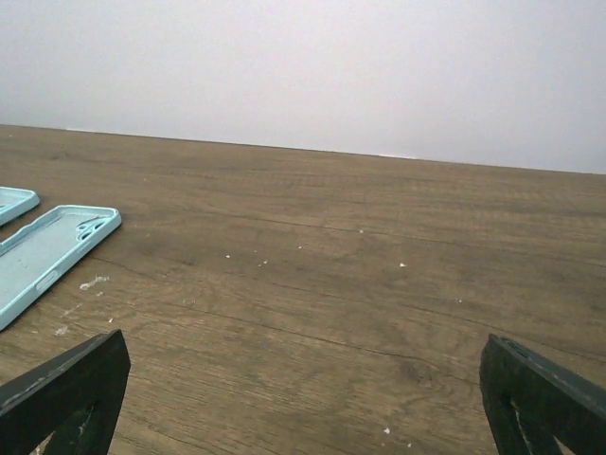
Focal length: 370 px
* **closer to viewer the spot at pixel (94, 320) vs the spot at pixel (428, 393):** spot at pixel (428, 393)
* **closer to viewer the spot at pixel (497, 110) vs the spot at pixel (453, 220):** spot at pixel (453, 220)
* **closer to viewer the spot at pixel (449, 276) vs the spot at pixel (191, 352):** spot at pixel (191, 352)
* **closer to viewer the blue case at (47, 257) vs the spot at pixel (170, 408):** spot at pixel (170, 408)
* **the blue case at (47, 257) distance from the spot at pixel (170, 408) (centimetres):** 19
